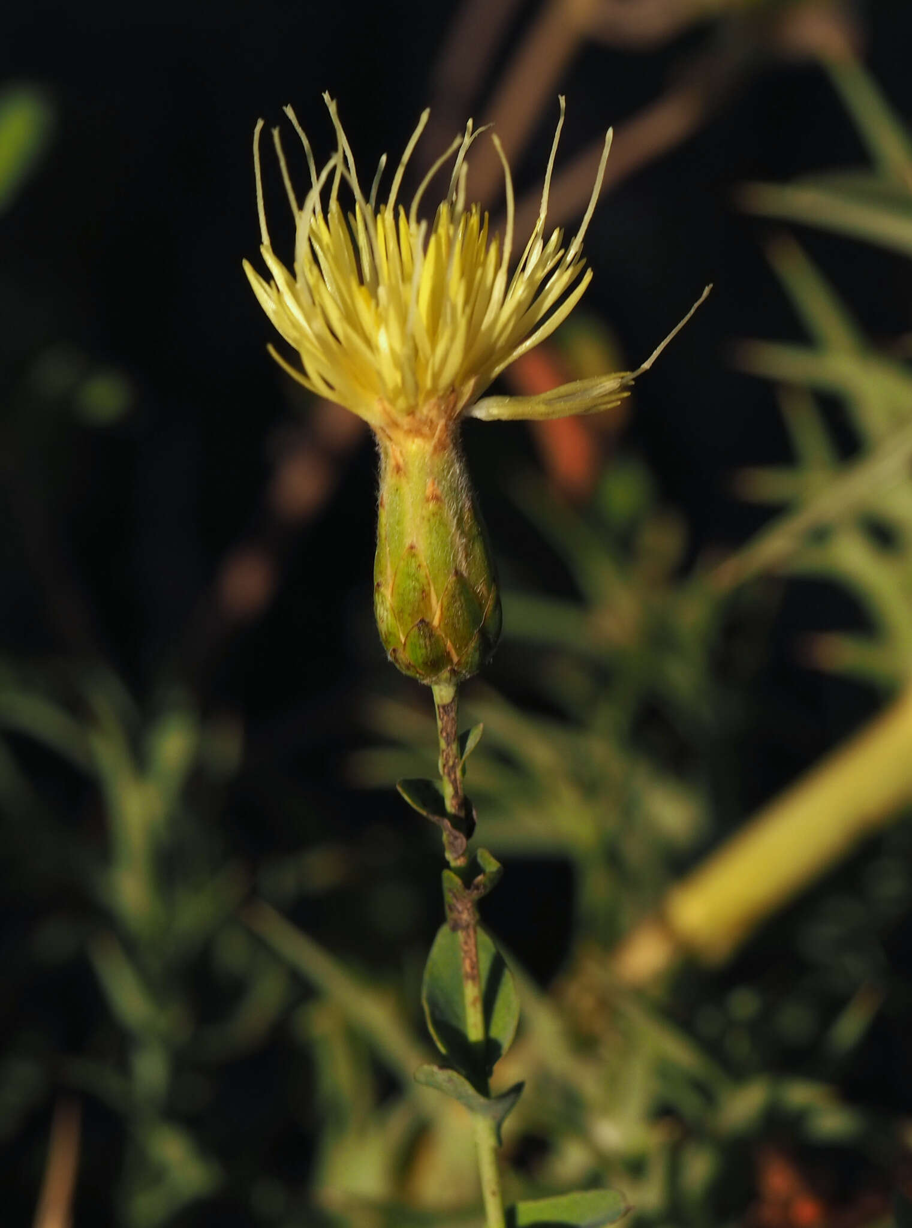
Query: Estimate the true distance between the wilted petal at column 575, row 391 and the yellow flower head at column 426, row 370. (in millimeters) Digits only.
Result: 12
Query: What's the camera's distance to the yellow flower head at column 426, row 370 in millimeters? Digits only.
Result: 143
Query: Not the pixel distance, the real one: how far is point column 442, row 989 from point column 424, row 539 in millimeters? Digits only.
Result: 35
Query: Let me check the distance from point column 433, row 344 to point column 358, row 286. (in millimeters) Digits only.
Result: 8
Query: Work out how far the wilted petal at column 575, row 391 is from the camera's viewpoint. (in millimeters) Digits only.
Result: 148
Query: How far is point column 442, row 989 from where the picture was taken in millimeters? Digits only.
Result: 149
